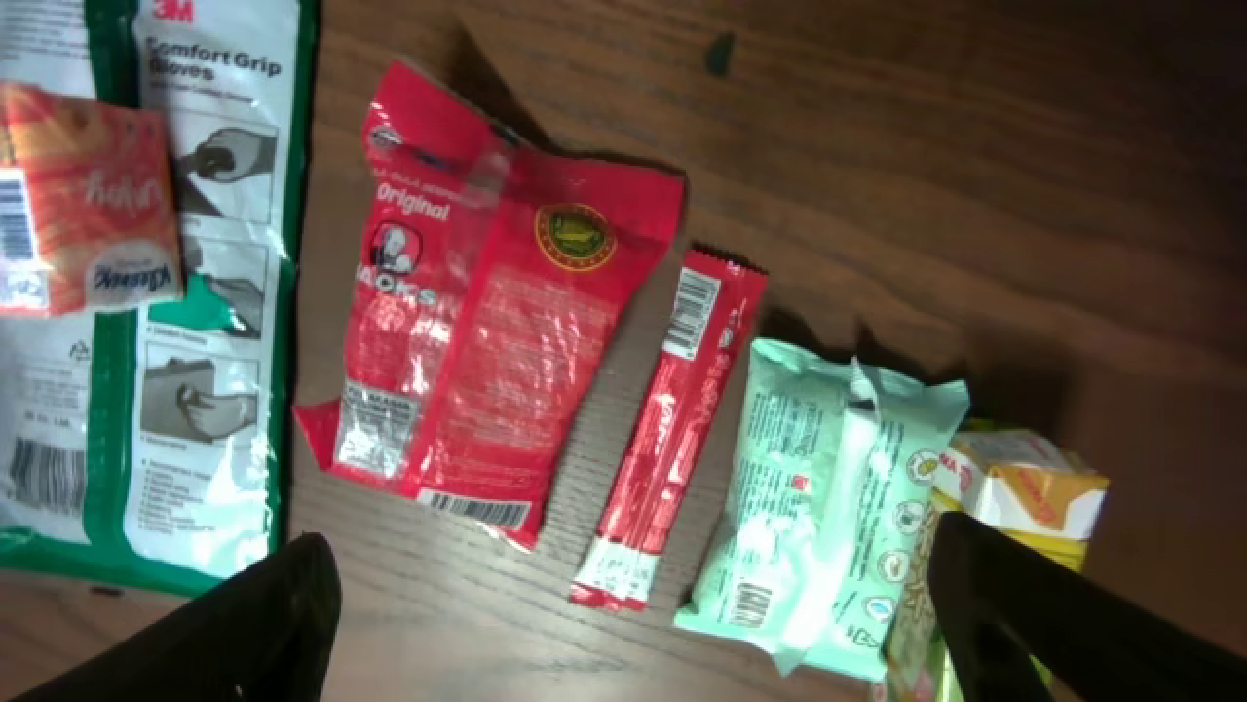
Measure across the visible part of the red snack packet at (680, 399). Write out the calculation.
Real size: about 15.2 cm
Endpoints: (609, 608), (728, 262)
Size in the image = sqrt((728 - 609)^2 + (608 - 262)^2) = 366 px
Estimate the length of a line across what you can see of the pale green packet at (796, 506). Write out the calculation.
Real size: about 6.7 cm
Endpoints: (730, 488), (914, 539)
Size in the image = sqrt((914 - 730)^2 + (539 - 488)^2) = 191 px
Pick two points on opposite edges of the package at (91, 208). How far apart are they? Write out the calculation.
Real size: about 7.2 cm
Endpoints: (91, 100), (91, 309)
Size in the image = 309 - 100 = 209 px
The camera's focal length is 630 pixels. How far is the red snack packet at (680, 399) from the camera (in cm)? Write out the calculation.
Distance from the camera = focal length * real size / size in the image = 630 * 15.2 / 366 = 26.2 cm
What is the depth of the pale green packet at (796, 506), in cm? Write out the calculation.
Distance from the camera = focal length * real size / size in the image = 630 * 6.7 / 191 = 22.1 cm
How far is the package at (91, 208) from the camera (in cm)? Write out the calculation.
Distance from the camera = focal length * real size / size in the image = 630 * 7.2 / 209 = 21.7 cm
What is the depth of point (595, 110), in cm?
24.2
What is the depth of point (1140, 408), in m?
0.243
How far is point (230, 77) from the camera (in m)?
0.239
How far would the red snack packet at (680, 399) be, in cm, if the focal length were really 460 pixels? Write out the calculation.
Distance from the camera = focal length * real size / size in the image = 460 * 15.2 / 366 = 19.1 cm
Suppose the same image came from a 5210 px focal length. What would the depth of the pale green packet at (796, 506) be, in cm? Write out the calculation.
Distance from the camera = focal length * real size / size in the image = 5210 * 6.7 / 191 = 182.8 cm
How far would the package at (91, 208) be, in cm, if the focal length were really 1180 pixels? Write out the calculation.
Distance from the camera = focal length * real size / size in the image = 1180 * 7.2 / 209 = 40.7 cm
